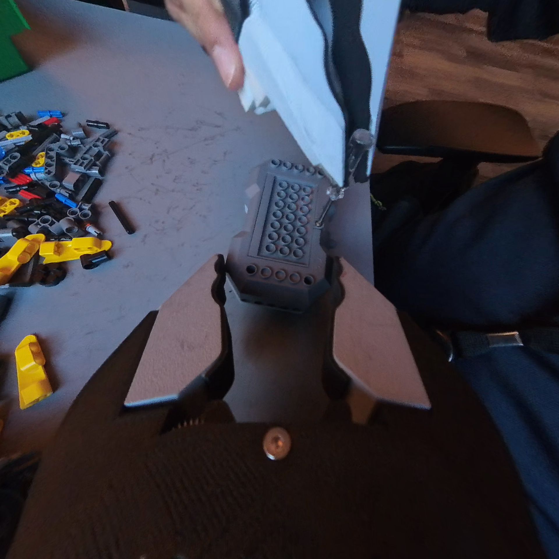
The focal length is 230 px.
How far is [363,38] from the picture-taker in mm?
85

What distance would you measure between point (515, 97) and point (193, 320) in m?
2.482

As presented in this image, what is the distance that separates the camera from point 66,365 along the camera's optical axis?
13.6 centimetres

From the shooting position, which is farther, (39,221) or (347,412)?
(39,221)

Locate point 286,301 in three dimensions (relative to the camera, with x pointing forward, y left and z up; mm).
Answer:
(134, -4, -13)

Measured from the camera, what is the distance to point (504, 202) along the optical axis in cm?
18.8

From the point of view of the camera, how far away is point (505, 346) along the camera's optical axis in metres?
0.142

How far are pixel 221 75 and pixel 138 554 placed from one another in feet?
0.518

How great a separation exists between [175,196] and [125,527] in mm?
192

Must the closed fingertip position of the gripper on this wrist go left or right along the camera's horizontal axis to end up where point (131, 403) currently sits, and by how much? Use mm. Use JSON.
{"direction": "left", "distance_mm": 38}

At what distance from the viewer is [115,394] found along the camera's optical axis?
0.062m

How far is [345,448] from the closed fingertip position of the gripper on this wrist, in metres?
0.116

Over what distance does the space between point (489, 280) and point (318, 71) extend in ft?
0.573

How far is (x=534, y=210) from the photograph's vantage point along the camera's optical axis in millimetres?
167

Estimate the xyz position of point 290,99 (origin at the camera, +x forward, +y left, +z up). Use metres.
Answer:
(0.086, -0.004, 0.066)

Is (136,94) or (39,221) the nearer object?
(39,221)

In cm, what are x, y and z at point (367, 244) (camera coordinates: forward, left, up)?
(19.2, -7.2, 2.9)

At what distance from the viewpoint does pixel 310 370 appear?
0.497ft

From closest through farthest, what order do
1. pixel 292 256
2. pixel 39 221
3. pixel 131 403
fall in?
pixel 131 403 → pixel 292 256 → pixel 39 221

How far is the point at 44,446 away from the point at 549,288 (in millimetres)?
297

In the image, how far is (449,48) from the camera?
1.694m

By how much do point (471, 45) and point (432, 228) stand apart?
2.614 meters

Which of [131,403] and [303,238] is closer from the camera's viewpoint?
[131,403]

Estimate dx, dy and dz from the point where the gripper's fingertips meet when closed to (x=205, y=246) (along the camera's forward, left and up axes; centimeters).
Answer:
(2.3, 5.5, 1.0)

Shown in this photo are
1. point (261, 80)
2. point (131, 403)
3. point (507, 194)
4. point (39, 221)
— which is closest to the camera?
point (131, 403)

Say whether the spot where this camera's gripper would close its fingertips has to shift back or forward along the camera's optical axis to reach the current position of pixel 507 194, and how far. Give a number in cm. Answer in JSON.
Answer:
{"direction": "forward", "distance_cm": 3.9}

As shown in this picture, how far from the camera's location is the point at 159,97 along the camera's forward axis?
0.742 ft
